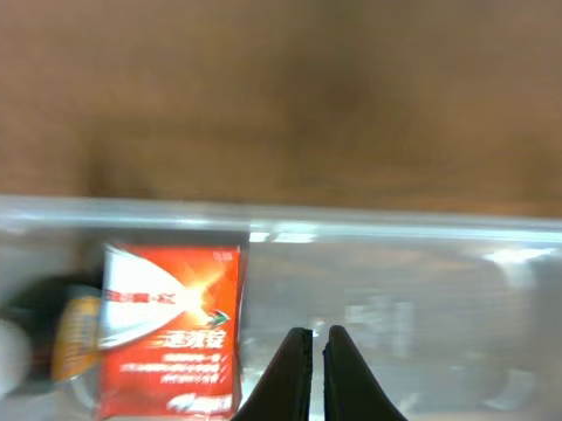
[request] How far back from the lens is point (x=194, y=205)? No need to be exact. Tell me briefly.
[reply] It's roughly 25 centimetres from the lens.
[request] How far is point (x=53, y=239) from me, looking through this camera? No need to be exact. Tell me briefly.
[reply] It's roughly 25 centimetres from the lens.
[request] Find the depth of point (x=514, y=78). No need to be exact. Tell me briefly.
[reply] I'd say 27 centimetres.
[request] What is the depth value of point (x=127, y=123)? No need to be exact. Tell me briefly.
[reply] Roughly 25 centimetres.
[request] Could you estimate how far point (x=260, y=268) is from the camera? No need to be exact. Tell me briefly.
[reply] Approximately 25 centimetres.
